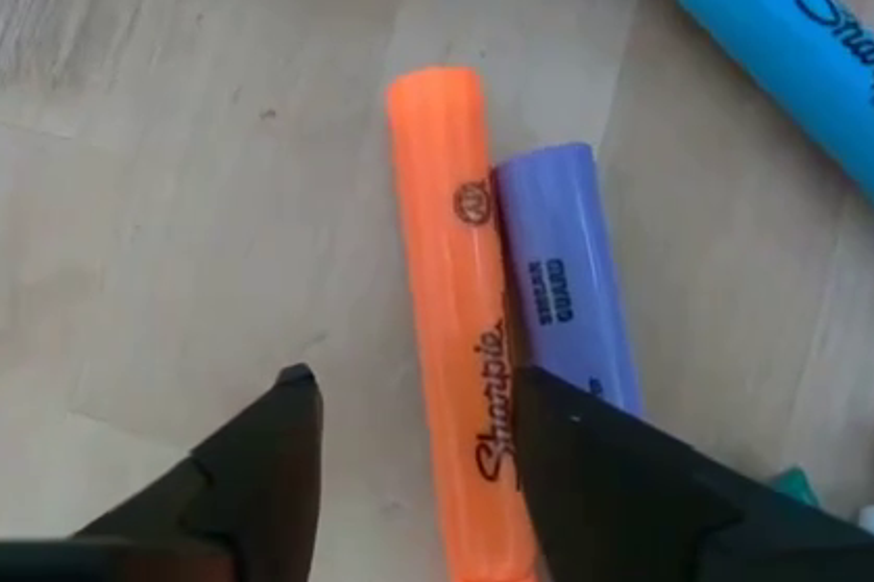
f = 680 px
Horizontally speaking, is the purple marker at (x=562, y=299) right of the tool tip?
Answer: yes
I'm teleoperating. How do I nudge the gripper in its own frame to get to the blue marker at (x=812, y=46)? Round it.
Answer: Go 7 cm to the right, 5 cm up and 2 cm forward.
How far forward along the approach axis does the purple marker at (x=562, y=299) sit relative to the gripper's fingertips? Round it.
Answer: 1 cm.
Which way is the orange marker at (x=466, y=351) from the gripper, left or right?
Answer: My answer: right.
